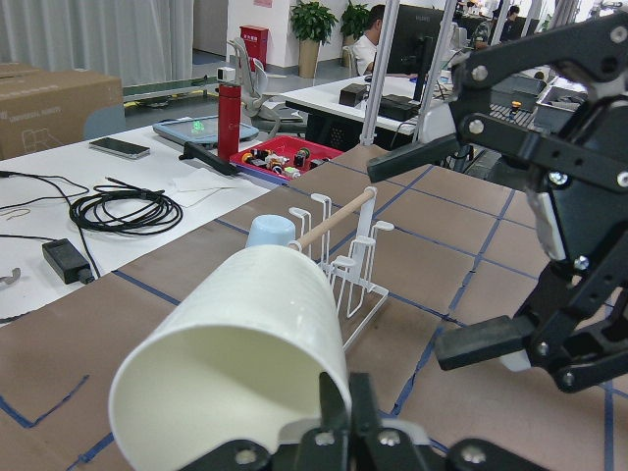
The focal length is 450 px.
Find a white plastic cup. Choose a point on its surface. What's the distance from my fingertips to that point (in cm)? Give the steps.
Where the fingertips would meet: at (351, 400), depth ≈ 16.0 cm
White plastic cup: at (273, 230), depth ≈ 57.5 cm
Ahead = object depth - fingertip depth = 57.5 - 16.0 = 41.5 cm
Right of the fingertips ≈ -6.9 cm
Down from the fingertips ≈ -6.5 cm
Total distance = sqrt(ahead^2 + right^2 + down^2) = sqrt(41.5^2 + (-6.9)^2 + (-6.5)^2) = 42.6 cm
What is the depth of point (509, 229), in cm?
105.7
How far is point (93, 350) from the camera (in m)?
0.571
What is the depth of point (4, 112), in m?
2.356
